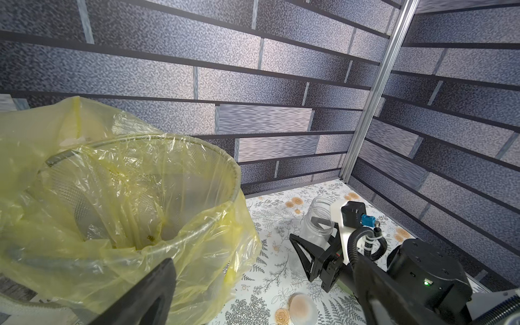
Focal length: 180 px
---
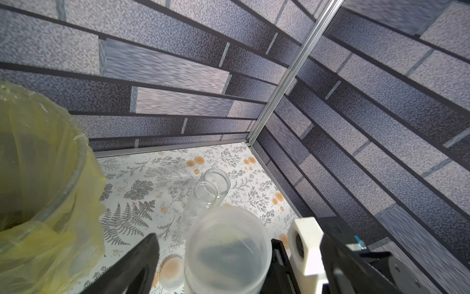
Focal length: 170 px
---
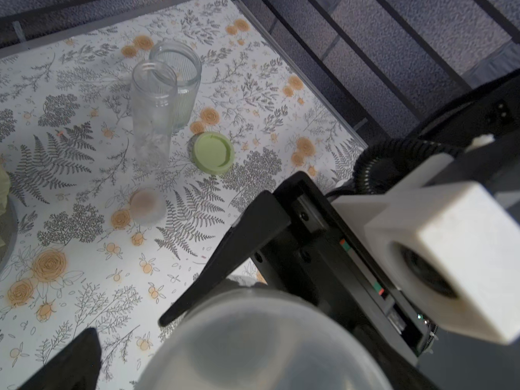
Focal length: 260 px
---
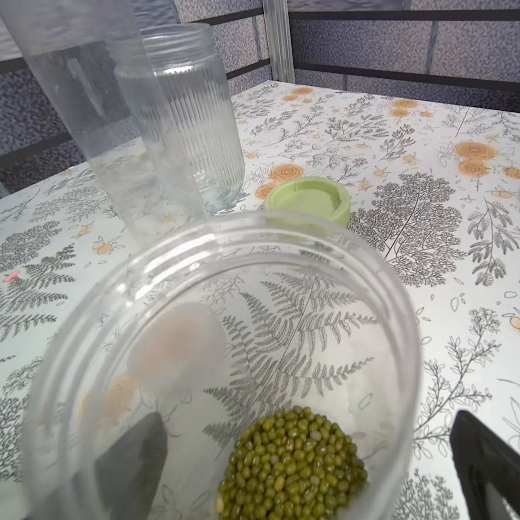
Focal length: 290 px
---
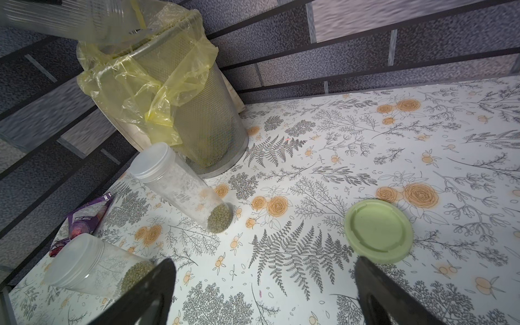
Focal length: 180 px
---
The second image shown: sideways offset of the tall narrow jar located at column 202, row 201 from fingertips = Left 6.9 cm.
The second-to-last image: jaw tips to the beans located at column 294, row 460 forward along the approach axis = 1.2 cm.
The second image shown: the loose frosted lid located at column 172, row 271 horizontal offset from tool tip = Left 14.6 cm.
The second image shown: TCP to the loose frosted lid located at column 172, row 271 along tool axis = 14.8 cm.
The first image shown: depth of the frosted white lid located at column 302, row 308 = 37.4 cm.
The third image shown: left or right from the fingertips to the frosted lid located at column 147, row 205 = Left.
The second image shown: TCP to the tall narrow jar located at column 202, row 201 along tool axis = 17.9 cm.
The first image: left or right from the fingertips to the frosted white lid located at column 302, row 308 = Right.
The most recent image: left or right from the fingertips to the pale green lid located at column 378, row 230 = Right.
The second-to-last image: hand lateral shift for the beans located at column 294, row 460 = Left 0.4 cm.
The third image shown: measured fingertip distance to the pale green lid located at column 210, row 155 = 40.8 cm.
